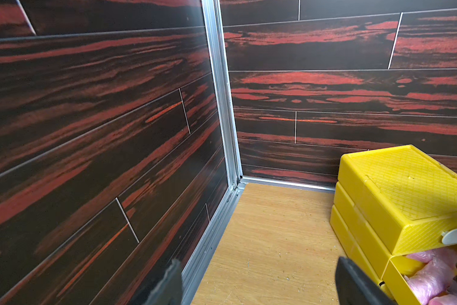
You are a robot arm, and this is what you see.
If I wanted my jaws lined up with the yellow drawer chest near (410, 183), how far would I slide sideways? Right by 294 mm.
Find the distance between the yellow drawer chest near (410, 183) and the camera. 385 mm.
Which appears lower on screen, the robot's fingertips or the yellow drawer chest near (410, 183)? The robot's fingertips.
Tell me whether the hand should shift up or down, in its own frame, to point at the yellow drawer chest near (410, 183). Down.
